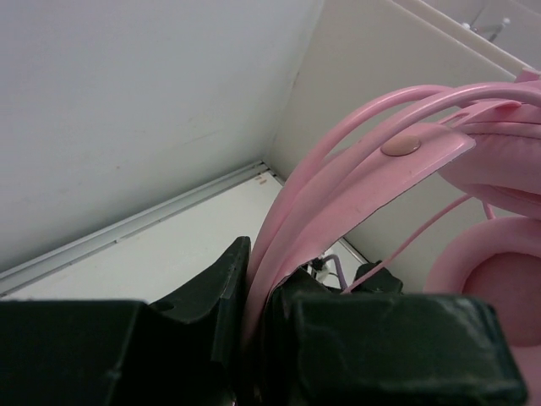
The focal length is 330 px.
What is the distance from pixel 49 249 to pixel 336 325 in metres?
0.809

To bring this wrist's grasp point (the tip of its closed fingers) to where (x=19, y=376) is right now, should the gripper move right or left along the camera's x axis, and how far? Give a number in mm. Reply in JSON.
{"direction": "left", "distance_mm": 17}

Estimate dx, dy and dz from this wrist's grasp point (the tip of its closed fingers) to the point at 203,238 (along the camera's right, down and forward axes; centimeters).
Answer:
(-16.1, 5.9, 64.5)

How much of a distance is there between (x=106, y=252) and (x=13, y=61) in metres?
0.394

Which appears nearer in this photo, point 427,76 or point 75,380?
point 75,380

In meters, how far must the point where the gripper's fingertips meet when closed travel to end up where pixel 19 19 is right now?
0.452

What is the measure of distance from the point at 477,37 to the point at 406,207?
1.249 feet

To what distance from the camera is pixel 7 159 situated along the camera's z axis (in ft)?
1.625

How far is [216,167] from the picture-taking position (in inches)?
36.72

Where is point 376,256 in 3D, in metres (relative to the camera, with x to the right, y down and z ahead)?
(0.292, 0.139, 0.929)

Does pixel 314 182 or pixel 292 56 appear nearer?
pixel 314 182

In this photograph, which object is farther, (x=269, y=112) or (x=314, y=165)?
(x=269, y=112)

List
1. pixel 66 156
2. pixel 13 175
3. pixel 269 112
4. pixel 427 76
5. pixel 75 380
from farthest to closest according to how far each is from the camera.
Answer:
pixel 269 112 > pixel 427 76 > pixel 66 156 > pixel 13 175 > pixel 75 380

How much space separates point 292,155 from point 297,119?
4.42 inches

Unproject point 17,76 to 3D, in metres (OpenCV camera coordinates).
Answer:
(-0.336, -0.172, 0.429)

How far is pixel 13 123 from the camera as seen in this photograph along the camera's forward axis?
18.33 inches

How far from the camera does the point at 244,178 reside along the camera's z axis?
0.981 meters

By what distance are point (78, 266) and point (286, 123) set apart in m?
0.649

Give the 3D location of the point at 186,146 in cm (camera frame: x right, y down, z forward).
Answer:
(-20.3, -14.3, 77.6)

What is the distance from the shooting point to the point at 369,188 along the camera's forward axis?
0.098 m

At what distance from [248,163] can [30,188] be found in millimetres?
598

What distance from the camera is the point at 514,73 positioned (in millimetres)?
568

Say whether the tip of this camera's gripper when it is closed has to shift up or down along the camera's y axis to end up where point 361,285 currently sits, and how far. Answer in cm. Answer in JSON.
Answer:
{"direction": "down", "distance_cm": 9.9}

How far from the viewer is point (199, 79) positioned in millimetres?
658

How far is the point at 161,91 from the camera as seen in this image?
614mm

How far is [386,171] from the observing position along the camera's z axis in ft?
0.326

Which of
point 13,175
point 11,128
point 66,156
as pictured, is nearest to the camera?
point 11,128
